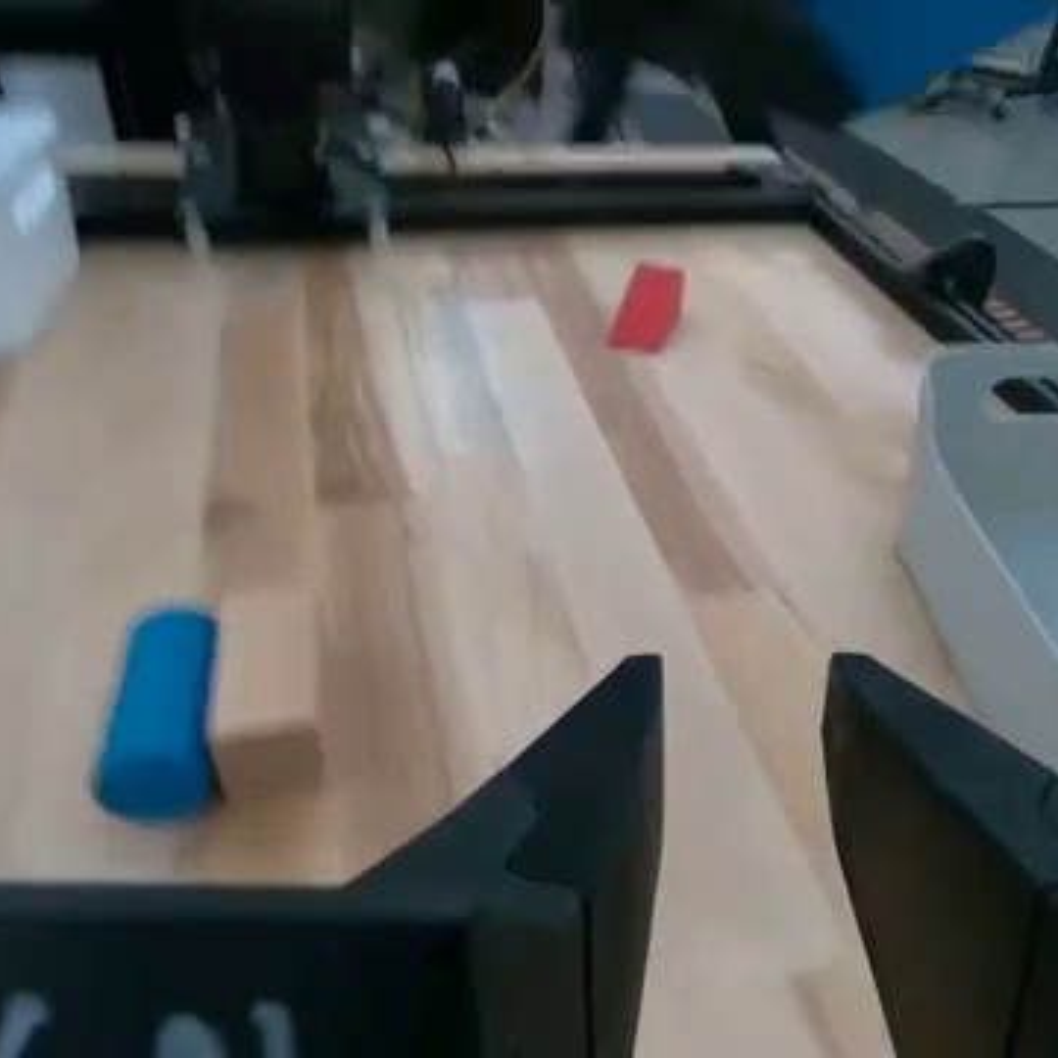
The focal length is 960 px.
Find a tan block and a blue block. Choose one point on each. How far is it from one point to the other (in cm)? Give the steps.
Tan block: pixel (263, 718), depth ~ 26.9 cm
Blue block: pixel (157, 783), depth ~ 26.1 cm
Offset in the image plane ~ 3.1 cm
Depth offset = 26.9 - 26.1 = 0.8 cm
Distance = sqrt(offset in the image plane**2 + depth offset**2) = sqrt(3.1**2 + 0.8**2) = 3.2 cm
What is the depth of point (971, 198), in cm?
350.8
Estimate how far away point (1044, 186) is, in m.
3.720
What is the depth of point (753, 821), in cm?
29.2
